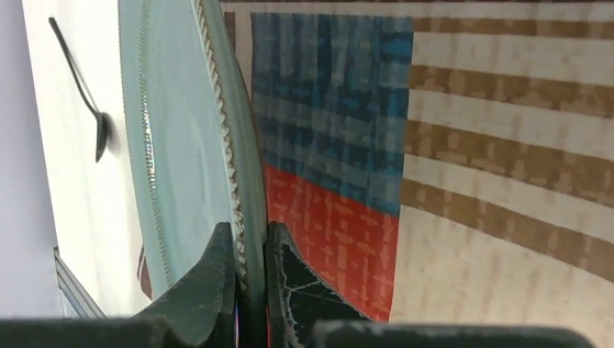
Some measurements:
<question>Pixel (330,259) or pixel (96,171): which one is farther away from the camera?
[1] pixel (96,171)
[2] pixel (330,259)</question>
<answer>[1]</answer>
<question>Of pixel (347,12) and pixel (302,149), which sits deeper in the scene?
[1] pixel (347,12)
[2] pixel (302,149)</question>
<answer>[2]</answer>
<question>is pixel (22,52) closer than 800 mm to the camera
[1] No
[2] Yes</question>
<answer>[2]</answer>
